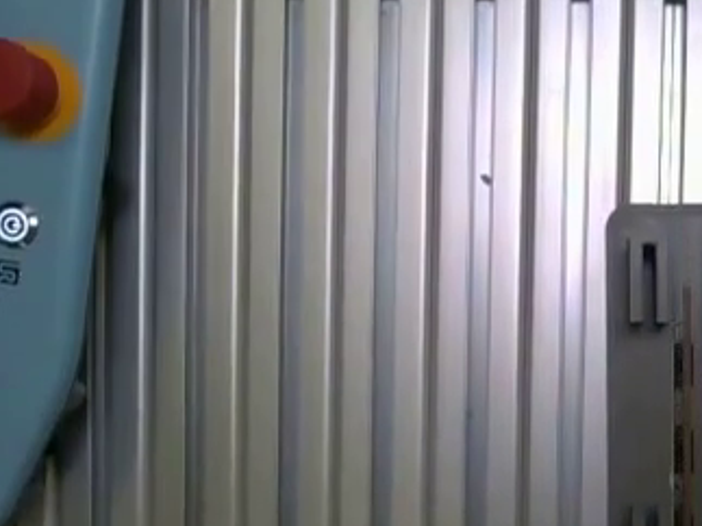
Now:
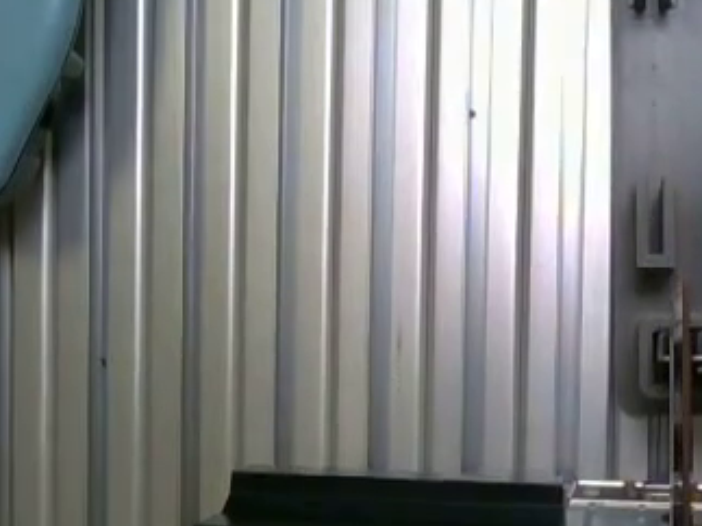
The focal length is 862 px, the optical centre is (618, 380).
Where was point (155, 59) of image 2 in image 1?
[155, 369]
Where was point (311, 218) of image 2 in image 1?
out of view
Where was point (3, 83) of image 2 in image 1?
[6, 428]
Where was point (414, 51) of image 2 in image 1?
[411, 362]
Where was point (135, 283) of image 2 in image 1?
out of view
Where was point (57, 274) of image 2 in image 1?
out of view
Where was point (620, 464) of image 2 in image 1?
out of view
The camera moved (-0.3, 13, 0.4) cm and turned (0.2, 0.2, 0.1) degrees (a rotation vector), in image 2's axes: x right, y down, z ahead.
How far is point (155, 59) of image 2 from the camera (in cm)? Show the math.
Same point in image 1: (155, 369)
Lens distortion: small
Without the rotation = (155, 369) rotated by (-0.2, -0.2, -0.1) degrees = (151, 373)
Disparity in y = 373 − 59 = 314 px
Pixels from centre = 373 − 380 = -7 px
Depth = (focal length × move down − pixels from centre × move ahead) / disparity = (862 × 13 − (-7) × 0.4) / 314 = (11206 − (-2.8)) / 314 = 11208.8 / 314 = 35.7 cm
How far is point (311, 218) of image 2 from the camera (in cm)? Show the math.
Same point in image 1: out of view, so can't triangulate
Depth by eye ≈ 35.5 cm
